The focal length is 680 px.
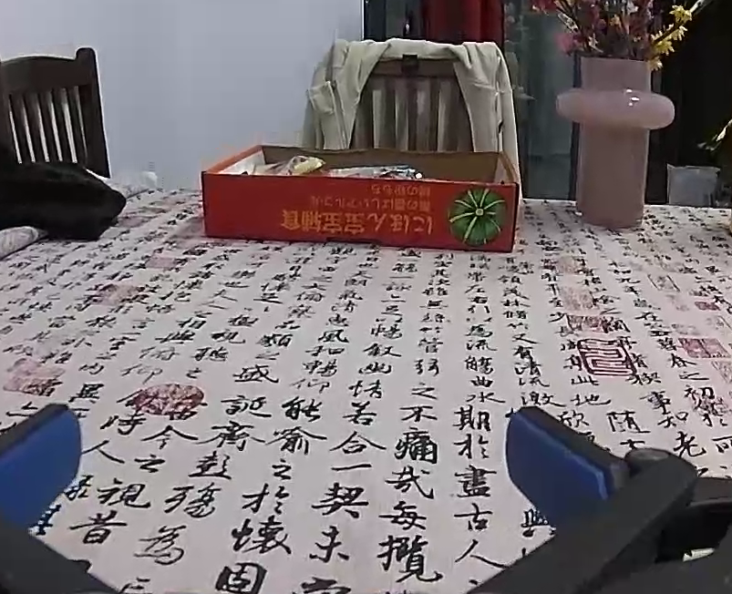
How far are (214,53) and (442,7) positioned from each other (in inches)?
31.01

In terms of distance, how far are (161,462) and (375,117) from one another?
4.548 ft

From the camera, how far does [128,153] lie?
1.623m

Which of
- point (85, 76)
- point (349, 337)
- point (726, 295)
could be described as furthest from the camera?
point (85, 76)

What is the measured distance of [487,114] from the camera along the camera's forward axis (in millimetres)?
1511

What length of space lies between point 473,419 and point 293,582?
5.94 inches

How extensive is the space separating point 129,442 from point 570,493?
26.9 cm

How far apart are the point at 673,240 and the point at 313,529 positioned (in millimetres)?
601

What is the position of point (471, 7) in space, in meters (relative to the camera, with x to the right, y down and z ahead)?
(0.273, -0.707, 1.556)

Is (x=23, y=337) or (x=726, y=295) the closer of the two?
(x=23, y=337)

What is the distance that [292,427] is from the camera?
348 mm

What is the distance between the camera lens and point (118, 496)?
28.1 centimetres

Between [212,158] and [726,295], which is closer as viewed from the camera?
[726,295]

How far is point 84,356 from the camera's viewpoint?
41.3cm

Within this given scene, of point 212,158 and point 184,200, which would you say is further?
point 212,158

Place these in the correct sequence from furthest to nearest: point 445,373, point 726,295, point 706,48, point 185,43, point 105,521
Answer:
1. point 706,48
2. point 185,43
3. point 726,295
4. point 445,373
5. point 105,521

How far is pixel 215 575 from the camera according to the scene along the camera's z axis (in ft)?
0.787

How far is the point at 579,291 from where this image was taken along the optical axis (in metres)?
0.554

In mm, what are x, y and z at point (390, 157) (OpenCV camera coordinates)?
(33, -177, 851)

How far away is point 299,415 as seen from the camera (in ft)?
1.175

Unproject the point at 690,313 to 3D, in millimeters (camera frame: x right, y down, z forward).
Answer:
(262, 17, 503)

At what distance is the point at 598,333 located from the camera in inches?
18.27

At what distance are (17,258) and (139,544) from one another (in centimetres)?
46.3
